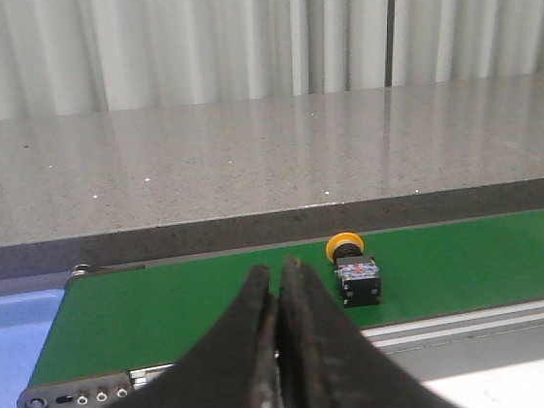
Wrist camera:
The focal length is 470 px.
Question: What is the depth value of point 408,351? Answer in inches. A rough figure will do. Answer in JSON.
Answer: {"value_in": 18}

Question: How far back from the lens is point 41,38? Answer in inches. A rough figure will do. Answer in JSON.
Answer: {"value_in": 41}

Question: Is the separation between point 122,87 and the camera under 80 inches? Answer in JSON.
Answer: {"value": true}

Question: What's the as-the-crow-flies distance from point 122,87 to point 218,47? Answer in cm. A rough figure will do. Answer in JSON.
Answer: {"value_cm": 24}

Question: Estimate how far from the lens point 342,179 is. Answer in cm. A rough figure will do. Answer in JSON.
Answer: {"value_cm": 64}

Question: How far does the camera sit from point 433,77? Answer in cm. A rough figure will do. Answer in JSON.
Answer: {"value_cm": 122}

